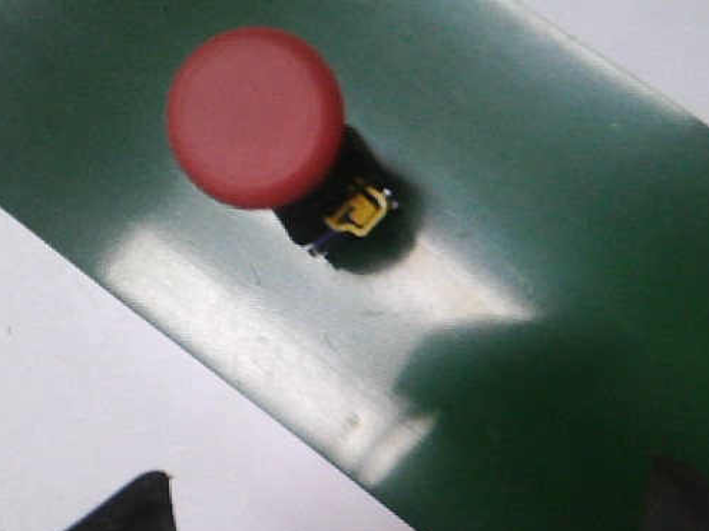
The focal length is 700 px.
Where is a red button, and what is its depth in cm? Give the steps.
Pixel: (255, 100)
Edges: (168, 117), (343, 117)
Apparent size = 343 - 168 = 175 px
True size ≈ 3.6 cm
Distance from the camera = focal length * true size / apparent size = 700 * 3.6 / 175 = 14.4 cm
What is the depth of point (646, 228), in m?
0.208
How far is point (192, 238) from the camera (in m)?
0.223
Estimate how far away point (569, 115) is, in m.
0.211
